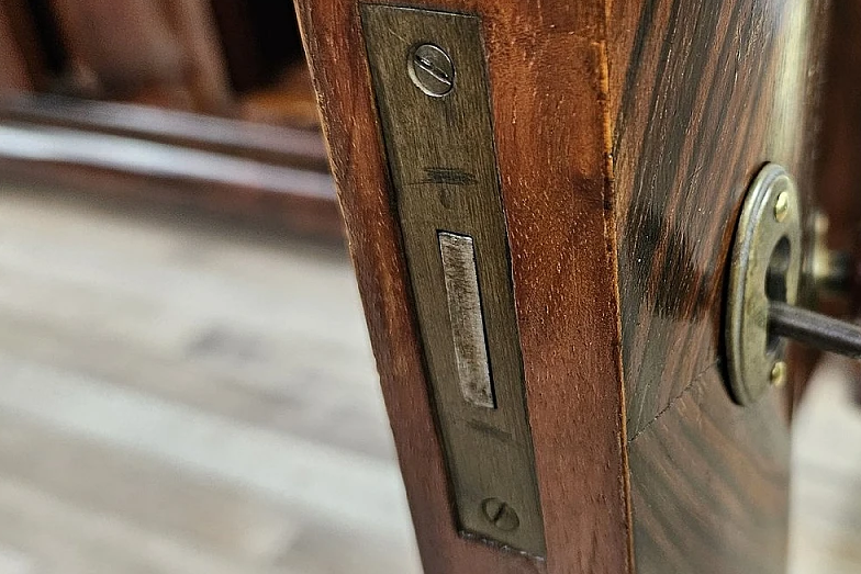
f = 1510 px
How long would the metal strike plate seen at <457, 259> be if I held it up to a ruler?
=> 0.07 meters
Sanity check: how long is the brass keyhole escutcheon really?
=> 0.04 meters
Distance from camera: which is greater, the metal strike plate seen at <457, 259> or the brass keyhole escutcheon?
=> the brass keyhole escutcheon
